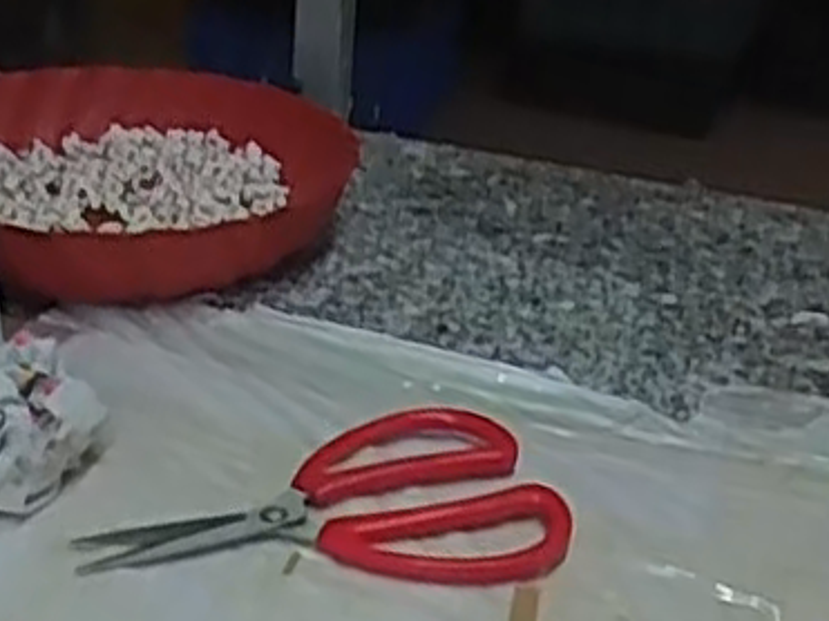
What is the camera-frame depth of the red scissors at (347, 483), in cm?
49.4
